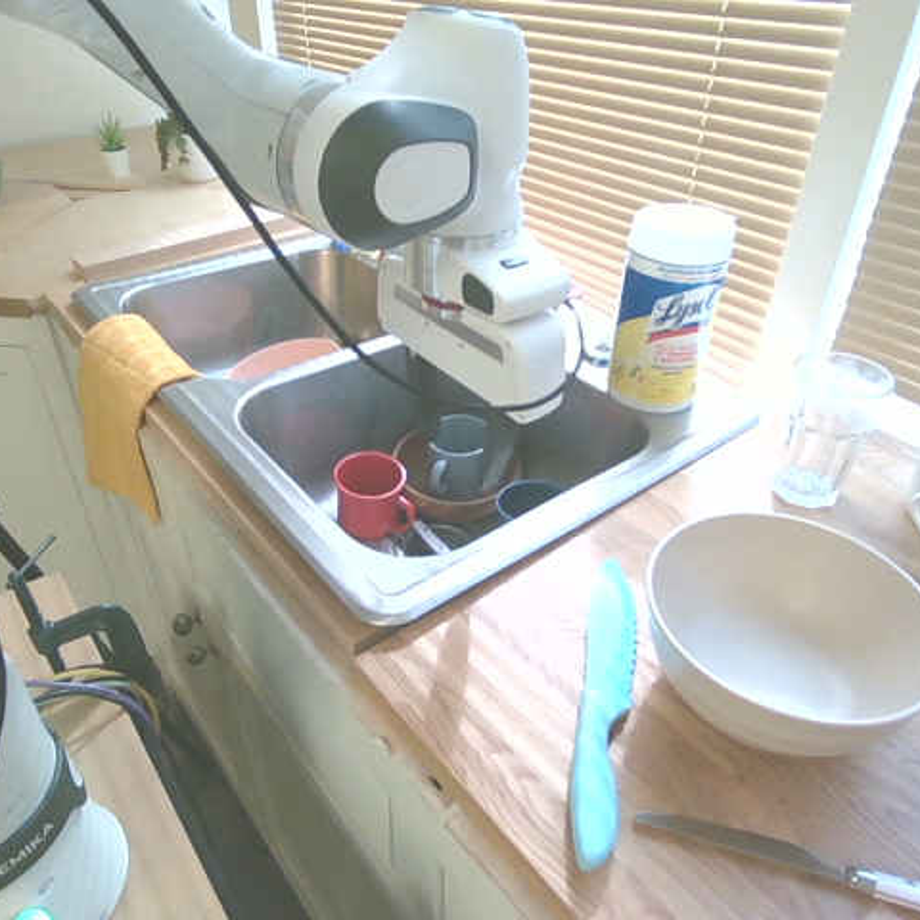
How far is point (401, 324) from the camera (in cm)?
63.5
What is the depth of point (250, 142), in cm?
46.6
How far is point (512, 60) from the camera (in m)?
0.453
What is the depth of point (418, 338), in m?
0.619
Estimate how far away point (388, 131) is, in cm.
40.9
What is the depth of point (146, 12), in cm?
40.6
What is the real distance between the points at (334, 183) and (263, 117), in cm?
8.2
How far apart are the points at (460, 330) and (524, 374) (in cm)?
7.9
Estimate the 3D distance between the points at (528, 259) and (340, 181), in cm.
15.7
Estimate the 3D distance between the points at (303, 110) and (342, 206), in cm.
6.2
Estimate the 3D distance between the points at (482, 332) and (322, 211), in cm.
16.0
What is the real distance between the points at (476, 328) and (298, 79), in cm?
20.1
